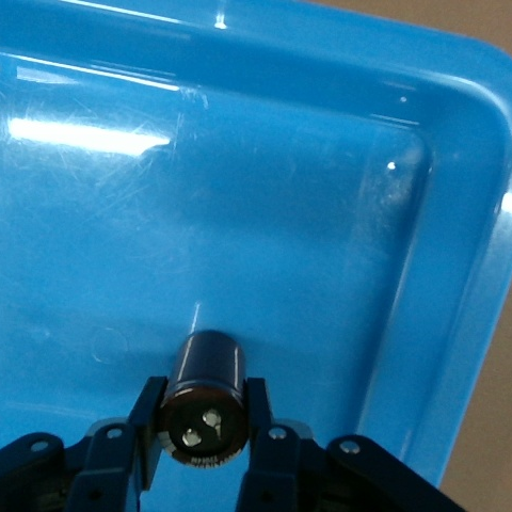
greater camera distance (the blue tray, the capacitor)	the blue tray
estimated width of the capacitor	25 mm
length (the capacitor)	51 mm
